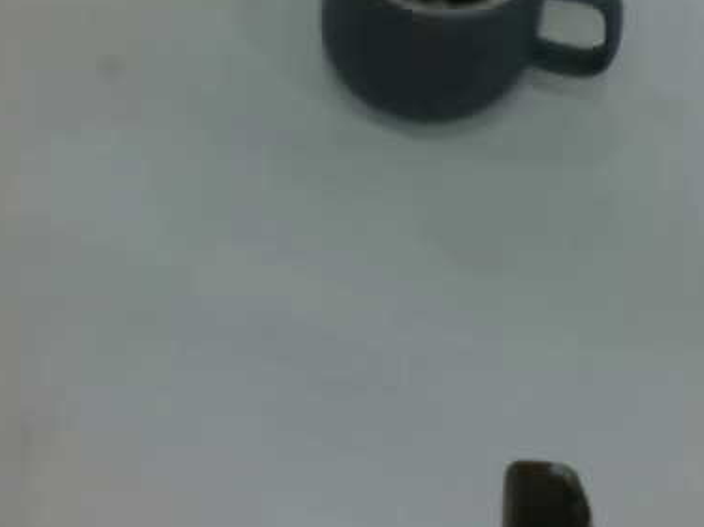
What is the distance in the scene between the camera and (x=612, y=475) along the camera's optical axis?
44.0 centimetres

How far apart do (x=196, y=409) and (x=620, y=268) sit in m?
0.181

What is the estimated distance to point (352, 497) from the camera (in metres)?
0.432

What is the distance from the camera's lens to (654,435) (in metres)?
0.446

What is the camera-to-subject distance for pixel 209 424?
0.439m

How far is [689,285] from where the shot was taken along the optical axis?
1.541 ft

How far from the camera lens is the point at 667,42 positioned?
513 mm

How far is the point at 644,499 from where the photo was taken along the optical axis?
0.437 meters

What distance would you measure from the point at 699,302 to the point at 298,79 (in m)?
0.193

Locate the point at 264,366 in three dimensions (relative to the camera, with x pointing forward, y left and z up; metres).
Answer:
(0.449, 0.034, -0.040)

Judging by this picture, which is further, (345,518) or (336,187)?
(336,187)

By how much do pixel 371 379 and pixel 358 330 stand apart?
21 mm

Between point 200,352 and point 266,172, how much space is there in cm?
8.3

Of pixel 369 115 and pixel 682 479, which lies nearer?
pixel 682 479

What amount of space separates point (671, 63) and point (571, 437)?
0.588 feet

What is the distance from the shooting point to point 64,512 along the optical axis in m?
0.425

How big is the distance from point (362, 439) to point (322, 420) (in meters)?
0.017

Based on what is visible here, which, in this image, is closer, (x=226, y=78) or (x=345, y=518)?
(x=345, y=518)

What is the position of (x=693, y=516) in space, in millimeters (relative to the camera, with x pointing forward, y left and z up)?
(436, -129, -96)

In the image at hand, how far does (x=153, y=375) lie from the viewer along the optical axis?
0.446 m

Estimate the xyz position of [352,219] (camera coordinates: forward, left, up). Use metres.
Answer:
(0.474, 0.000, 0.018)
